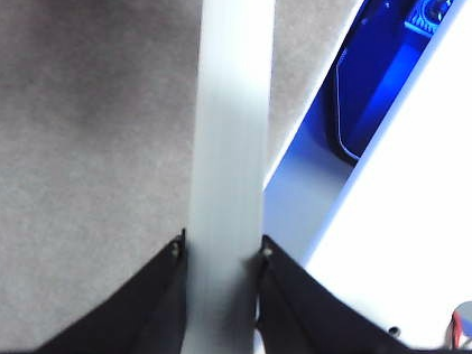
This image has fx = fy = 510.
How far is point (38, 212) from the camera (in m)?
0.276
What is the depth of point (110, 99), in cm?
25.9
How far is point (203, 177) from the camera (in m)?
0.116
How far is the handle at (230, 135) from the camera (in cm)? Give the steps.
Actual size ≈ 1.7 cm
Edge pixels: (195, 133), (267, 138)
Size in the image = √((267 - 195)² + (138 - 133)²) = 72 px
Depth = focal length × actual size / size in the image = 510 × 1.7 / 72 = 12.0 cm
